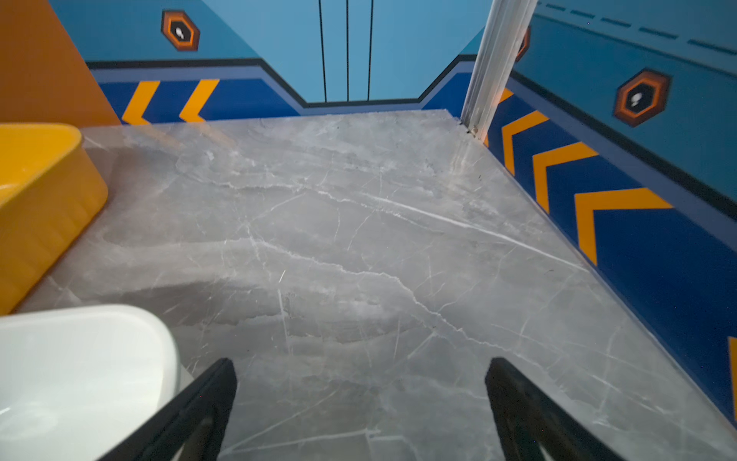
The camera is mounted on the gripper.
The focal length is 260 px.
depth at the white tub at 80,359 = 149 mm
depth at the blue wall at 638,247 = 257 mm
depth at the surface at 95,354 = 147 mm
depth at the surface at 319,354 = 183 mm
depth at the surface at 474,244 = 256 mm
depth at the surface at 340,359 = 181 mm
